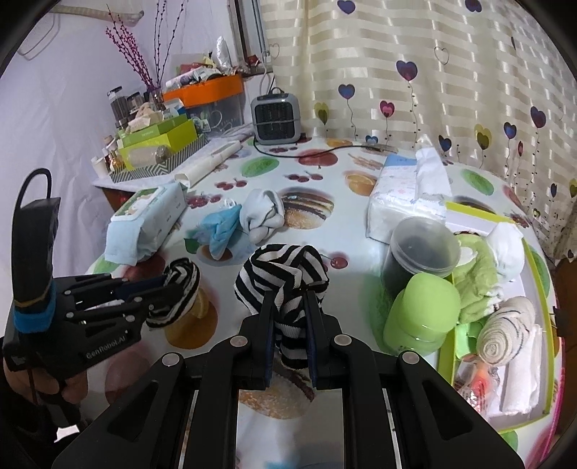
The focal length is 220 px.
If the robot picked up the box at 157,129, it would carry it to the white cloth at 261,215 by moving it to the right in the frame.
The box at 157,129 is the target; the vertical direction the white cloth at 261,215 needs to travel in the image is up.
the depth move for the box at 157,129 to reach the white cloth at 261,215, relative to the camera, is closer
